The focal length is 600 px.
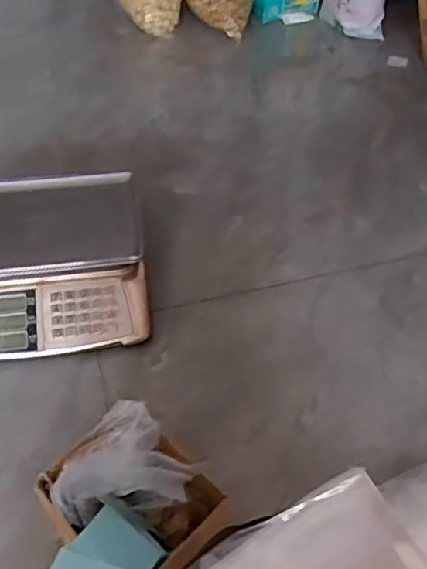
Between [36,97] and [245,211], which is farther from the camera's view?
[36,97]

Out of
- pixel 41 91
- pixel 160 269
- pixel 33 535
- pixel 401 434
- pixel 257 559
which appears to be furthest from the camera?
pixel 41 91

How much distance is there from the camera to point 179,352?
93.3 cm

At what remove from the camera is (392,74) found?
4.954 feet

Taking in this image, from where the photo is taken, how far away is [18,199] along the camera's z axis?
1.02m

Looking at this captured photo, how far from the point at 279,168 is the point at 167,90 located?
1.172 ft

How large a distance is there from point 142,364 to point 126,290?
0.12 meters

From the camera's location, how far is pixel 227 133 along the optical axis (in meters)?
1.35

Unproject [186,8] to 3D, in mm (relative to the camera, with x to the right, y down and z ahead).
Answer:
(-75, -751, 1600)

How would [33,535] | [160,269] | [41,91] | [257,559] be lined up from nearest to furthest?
[257,559] → [33,535] → [160,269] → [41,91]

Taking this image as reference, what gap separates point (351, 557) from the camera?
361 millimetres

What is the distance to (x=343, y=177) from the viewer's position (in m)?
1.20

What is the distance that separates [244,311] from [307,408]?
0.18 meters

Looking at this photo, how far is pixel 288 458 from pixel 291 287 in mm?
285

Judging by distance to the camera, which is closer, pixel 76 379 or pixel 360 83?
pixel 76 379

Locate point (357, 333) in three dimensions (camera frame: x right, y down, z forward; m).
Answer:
(0.223, 0.075, 0.945)

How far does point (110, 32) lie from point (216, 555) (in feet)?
4.96

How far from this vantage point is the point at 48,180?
103.0 cm

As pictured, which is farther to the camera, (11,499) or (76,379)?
(76,379)

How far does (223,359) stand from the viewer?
0.92 metres

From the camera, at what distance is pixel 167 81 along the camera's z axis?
144.3 cm

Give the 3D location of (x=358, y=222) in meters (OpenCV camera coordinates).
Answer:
(0.261, -0.113, 1.088)

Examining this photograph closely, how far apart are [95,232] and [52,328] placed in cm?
16.9
